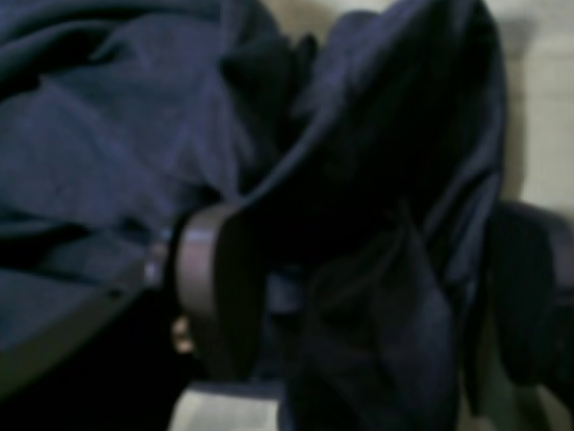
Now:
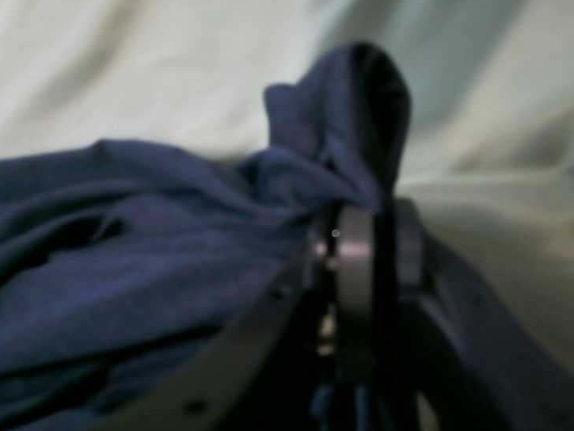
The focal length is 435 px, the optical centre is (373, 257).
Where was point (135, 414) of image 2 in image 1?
on the gripper
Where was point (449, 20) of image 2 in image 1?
out of view
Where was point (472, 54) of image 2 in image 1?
out of view
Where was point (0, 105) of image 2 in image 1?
out of view
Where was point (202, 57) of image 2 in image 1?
out of view
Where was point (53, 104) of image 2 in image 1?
out of view
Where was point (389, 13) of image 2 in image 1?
out of view
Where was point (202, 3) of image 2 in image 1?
out of view
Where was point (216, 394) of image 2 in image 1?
on the gripper
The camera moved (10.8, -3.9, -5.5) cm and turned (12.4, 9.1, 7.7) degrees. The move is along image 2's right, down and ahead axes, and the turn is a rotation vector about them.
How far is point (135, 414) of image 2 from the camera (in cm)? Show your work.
Match in image 1: it moves with the camera, so can't triangulate
Depth by eye ≈ 5.6 cm
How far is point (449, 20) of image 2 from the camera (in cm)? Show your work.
Match in image 1: out of view, so can't triangulate
Depth by eye ≈ 19.2 cm
